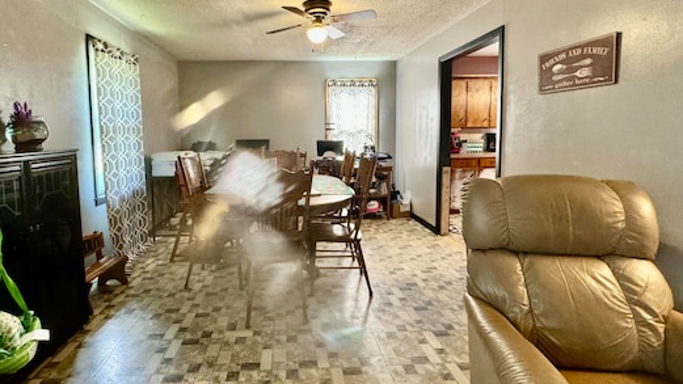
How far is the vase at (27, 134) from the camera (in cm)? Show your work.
Edges: (5, 134), (49, 134)
True size ≈ 25.8 cm
Apparent size = 49 - 5 = 44 px
Focal length ≈ 330 px
Distance from the camera = focal length * true size / apparent size = 330 * 25.8 / 44 = 193.5 cm
